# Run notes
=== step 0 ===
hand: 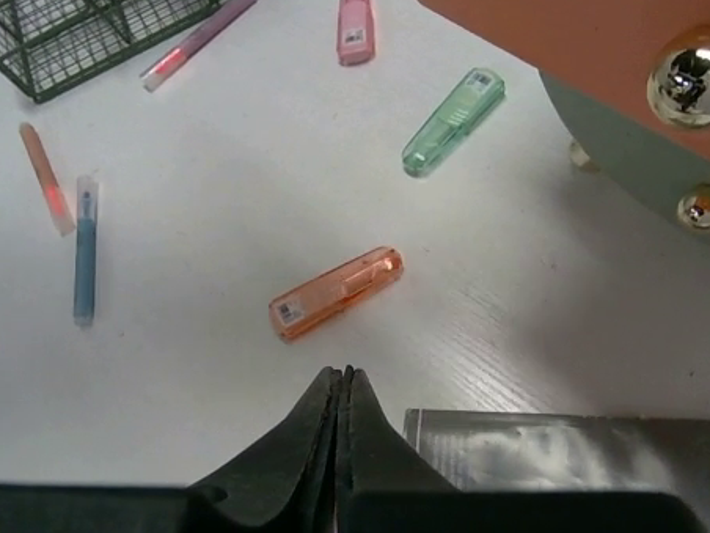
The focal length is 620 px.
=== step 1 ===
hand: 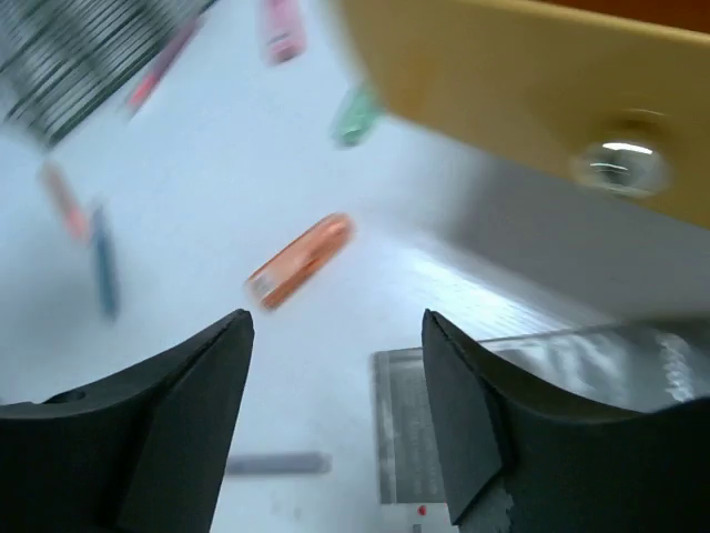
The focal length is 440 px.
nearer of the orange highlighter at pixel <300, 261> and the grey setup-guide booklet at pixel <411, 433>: The grey setup-guide booklet.
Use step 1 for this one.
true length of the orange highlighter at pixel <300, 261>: 8.6 centimetres.
